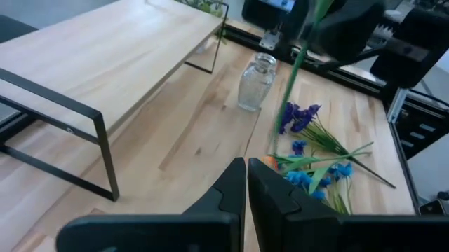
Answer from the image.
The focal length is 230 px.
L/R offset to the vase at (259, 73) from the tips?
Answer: Right 2.2 inches.
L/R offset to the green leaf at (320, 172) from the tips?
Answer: Right 6.1 inches.
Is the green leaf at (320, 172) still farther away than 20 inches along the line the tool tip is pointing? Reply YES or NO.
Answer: NO.
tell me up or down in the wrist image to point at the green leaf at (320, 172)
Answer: Down.
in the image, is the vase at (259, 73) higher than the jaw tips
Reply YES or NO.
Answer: YES.
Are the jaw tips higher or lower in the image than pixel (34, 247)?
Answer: Higher.
